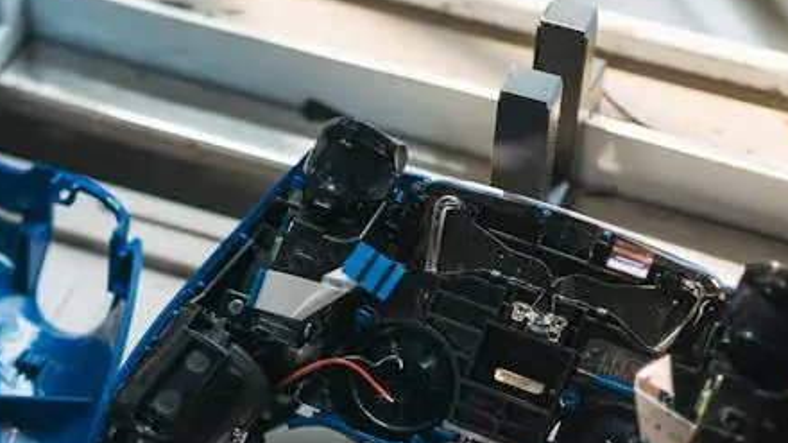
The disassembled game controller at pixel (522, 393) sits 61.7 cm from the camera.
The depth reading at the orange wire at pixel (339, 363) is 62.4 cm.
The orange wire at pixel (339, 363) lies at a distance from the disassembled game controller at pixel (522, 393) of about 4.0 cm.
